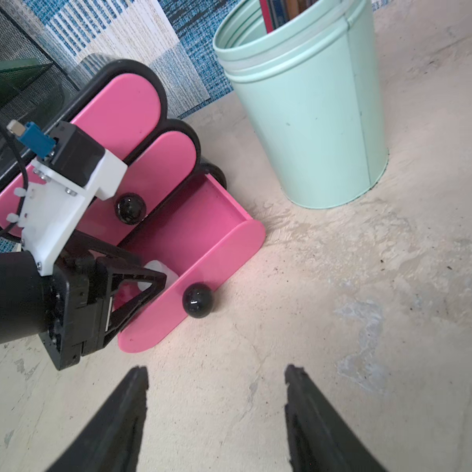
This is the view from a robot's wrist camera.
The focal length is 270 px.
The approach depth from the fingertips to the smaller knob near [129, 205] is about seven inches.
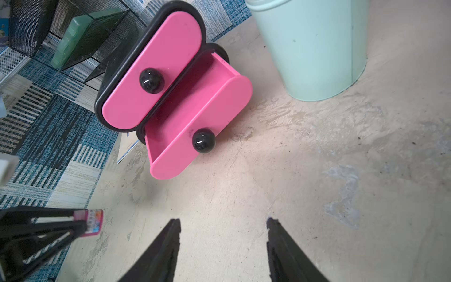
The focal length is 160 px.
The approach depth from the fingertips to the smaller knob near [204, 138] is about four inches.
